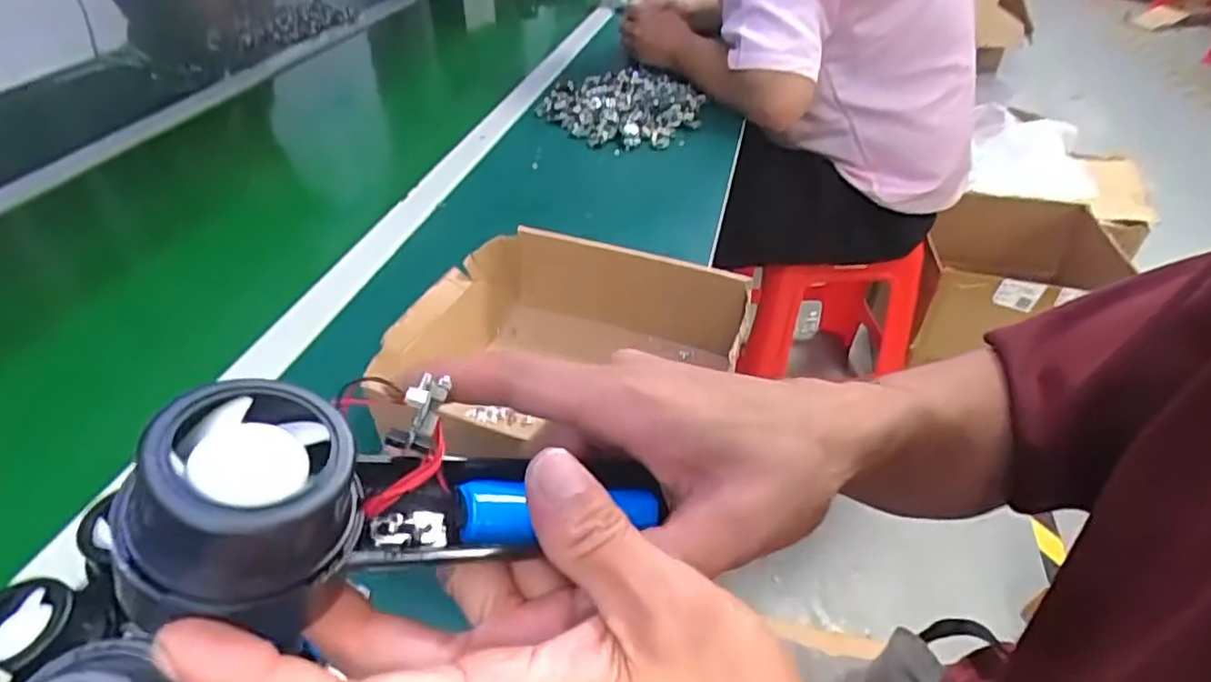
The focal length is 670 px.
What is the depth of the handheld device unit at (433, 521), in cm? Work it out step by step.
Opposite edges: (108, 518), (664, 507)
True size ~ 16.7 cm
Apparent size = sqrt((664 - 108)**2 + (518 - 507)**2) = 556 px
Distance from the camera = focal length * true size / apparent size = 670 * 16.7 / 556 = 20.1 cm
